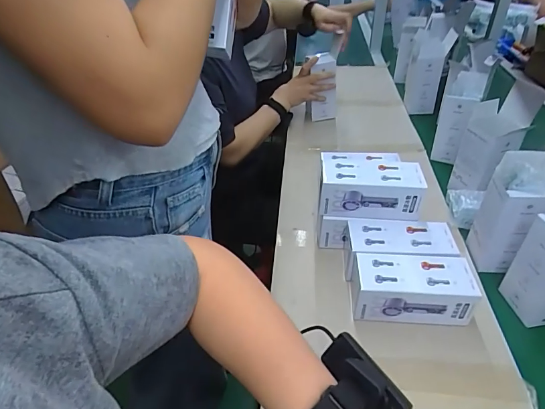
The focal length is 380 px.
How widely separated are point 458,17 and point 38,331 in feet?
4.468

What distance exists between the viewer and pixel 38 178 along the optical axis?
0.440 m

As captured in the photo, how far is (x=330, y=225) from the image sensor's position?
66.4 centimetres

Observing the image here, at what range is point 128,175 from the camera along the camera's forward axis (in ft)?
1.401

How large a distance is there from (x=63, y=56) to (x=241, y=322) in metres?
0.248

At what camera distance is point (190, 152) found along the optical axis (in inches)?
18.87

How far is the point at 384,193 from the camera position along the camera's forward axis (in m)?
0.613

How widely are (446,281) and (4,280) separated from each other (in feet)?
1.735

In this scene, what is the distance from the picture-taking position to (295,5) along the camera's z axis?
44.98 inches

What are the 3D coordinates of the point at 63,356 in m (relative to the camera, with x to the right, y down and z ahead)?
(-0.102, 0.074, 0.187)

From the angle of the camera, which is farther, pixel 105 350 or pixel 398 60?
pixel 398 60

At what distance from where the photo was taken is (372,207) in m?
0.634

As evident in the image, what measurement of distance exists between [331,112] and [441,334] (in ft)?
2.226

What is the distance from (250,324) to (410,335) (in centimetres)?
37.8

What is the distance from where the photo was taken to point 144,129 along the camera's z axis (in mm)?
327

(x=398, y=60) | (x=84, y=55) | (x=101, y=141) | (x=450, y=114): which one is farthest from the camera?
(x=398, y=60)

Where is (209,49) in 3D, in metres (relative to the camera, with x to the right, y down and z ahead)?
(-0.089, -0.218, 0.529)

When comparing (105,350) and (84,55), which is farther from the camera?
(84,55)

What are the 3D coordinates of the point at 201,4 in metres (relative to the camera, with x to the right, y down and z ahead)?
(-0.100, -0.279, 0.523)

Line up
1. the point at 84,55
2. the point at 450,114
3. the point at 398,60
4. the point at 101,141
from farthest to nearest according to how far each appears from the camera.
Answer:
the point at 398,60, the point at 450,114, the point at 101,141, the point at 84,55

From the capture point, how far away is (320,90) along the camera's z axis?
1032 millimetres

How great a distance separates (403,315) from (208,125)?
389mm

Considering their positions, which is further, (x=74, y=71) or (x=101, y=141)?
(x=101, y=141)
